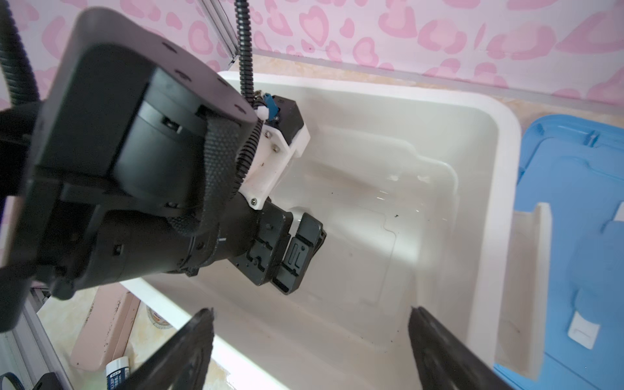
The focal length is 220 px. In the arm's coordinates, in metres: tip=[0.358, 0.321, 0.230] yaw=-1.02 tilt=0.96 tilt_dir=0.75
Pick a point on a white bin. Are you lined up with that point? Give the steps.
White bin: at (404, 174)
Spot straight below the gripper: (354, 315)
Error right in the image ≈ 0.079 m
Error up in the image ≈ 0.144 m
Image right, in the arm's axes = (cos(yaw), sin(yaw)) = (cos(-1.02), sin(-1.02)) = (0.523, -0.852)
Image up, in the arm's axes = (-sin(yaw), cos(yaw)) = (0.852, 0.523)
Move = error right × image right + error up × image up = 0.079 × (0.523, -0.852) + 0.144 × (0.852, 0.523) = (0.164, 0.008) m
New position = tip + move = (0.358, 0.321) + (0.164, 0.008) = (0.522, 0.329) m
Length of the move = √(0.164² + 0.008²) = 0.164 m
Lined up (within 0.02 m)? 0.164 ≥ 0.02, so no
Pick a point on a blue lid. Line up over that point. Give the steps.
Blue lid: at (564, 142)
Spot straight below the gripper: (354, 315)
Error right in the image ≈ 0.297 m
Error up in the image ≈ 0.193 m
Image right, in the arm's axes = (cos(yaw), sin(yaw)) = (cos(-1.02), sin(-1.02)) = (0.523, -0.852)
Image up, in the arm's axes = (-sin(yaw), cos(yaw)) = (0.852, 0.523)
Move = error right × image right + error up × image up = 0.297 × (0.523, -0.852) + 0.193 × (0.852, 0.523) = (0.320, -0.152) m
New position = tip + move = (0.358, 0.321) + (0.320, -0.152) = (0.678, 0.169) m
Length of the move = √(0.320² + (-0.152)²) = 0.354 m
Lined up to begin with (within 0.02 m)? 0.354 ≥ 0.02, so no
